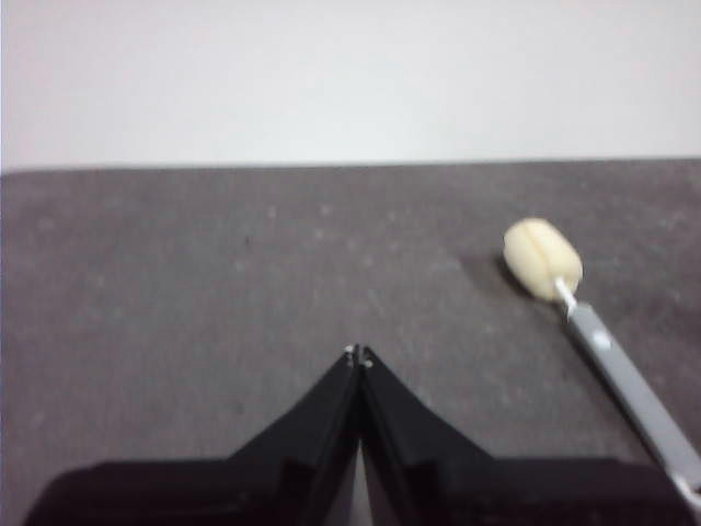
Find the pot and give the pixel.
The camera can't see the pot from here.
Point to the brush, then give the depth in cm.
<597, 333>, 36.2 centimeters
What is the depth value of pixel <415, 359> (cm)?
Around 35.8 centimeters.
